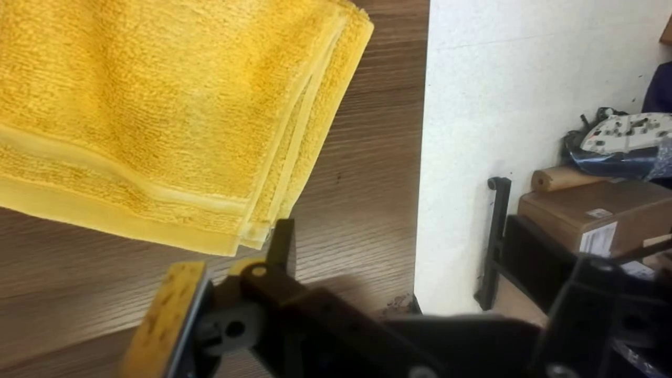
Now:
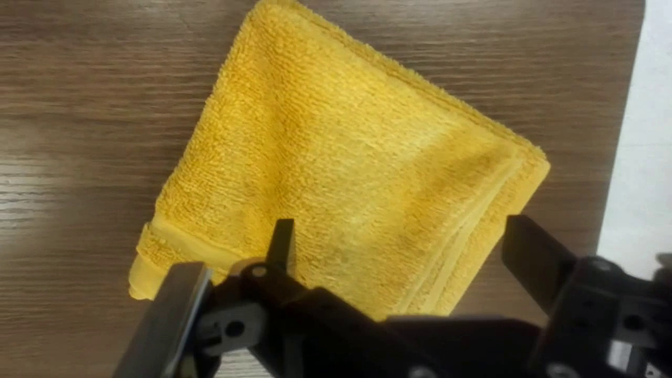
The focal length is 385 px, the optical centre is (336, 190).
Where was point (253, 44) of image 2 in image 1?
out of view
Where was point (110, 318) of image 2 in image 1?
out of view
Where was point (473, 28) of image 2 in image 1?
out of view
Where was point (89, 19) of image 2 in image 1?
out of view
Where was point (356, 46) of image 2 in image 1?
out of view
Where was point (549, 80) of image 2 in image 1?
out of view
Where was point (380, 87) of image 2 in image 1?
out of view
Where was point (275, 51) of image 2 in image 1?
out of view
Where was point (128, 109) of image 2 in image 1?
out of view
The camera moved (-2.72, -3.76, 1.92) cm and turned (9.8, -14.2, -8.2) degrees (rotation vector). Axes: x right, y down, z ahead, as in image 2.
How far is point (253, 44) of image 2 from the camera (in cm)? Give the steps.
Match in image 1: out of view, so can't triangulate
Estimated depth: about 18.6 cm
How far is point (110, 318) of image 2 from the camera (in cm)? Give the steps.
Match in image 1: out of view, so can't triangulate
Estimated depth: about 23.8 cm
